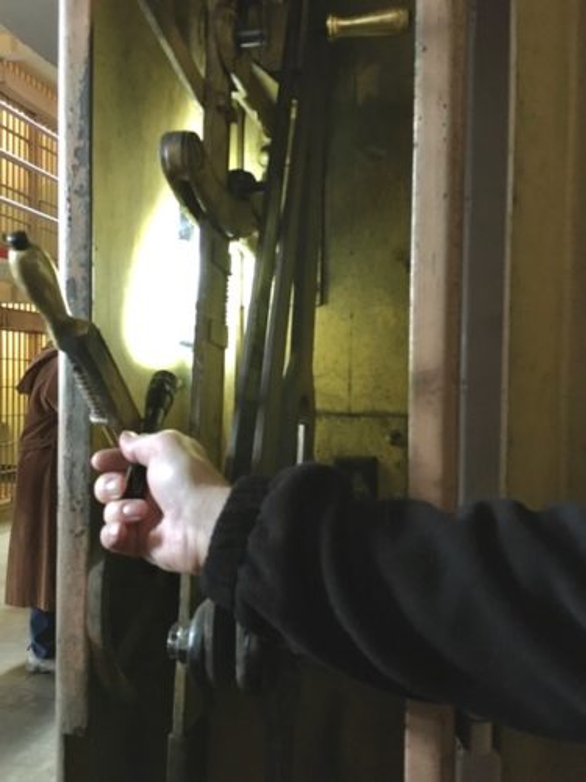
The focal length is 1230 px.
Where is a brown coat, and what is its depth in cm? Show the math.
Pixel: (35, 491)
Endpoints: (32, 607), (44, 351)
Span in the image = sqrt((44 - 32)^2 + (607 - 351)^2) = 256 px
Actual span ≈ 91.2 cm
Depth = focal length * actual span / span in the image = 1230 * 91.2 / 256 = 438.2 cm
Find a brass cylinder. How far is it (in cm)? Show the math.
Pixel: (368, 24)
Endpoints: (327, 28), (408, 19)
Span in the image = sqrt((408 - 327)^2 + (28 - 19)^2) = 81 px
Actual span ≈ 12.5 cm
Depth = focal length * actual span / span in the image = 1230 * 12.5 / 81 = 189.8 cm
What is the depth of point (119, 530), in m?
1.554
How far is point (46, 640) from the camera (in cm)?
444.2
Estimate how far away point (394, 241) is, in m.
2.314
